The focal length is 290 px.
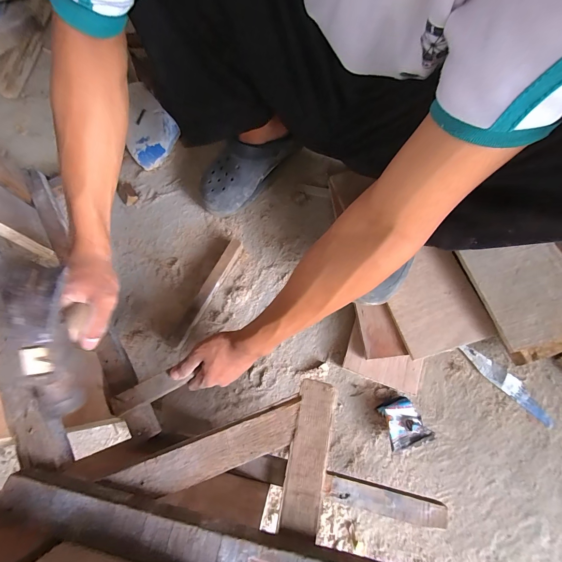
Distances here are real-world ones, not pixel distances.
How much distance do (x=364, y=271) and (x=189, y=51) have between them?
0.409 meters

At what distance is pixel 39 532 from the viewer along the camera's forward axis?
21.1cm

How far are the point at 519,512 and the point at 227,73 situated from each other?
0.798 metres

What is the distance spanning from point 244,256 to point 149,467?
1.350 ft

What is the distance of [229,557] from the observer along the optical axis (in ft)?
0.666

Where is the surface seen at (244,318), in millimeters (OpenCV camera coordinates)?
(-71, 72, 554)

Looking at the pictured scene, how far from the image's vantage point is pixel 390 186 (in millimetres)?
227

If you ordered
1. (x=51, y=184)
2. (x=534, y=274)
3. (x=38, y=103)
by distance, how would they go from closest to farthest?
(x=534, y=274) → (x=51, y=184) → (x=38, y=103)

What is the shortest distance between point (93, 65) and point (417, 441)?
2.165 ft

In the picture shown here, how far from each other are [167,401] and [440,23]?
58.0cm

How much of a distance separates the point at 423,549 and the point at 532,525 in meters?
0.167

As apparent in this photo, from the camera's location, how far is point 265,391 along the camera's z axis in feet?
1.659

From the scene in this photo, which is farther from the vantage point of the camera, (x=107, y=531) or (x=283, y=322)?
(x=283, y=322)

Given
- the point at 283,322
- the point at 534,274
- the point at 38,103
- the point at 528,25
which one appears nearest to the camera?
the point at 528,25

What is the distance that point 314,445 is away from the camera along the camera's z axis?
24.3cm

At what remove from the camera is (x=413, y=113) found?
301 mm

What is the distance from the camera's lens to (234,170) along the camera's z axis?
57.1 cm

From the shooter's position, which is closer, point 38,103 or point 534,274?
point 534,274

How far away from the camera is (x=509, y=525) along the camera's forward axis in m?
0.430

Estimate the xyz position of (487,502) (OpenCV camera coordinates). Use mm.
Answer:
(316, 339, 443)

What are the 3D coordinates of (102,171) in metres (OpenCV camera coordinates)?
(-0.219, -0.134, 0.355)

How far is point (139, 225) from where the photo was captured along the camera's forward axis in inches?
24.63

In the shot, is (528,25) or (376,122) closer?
(528,25)
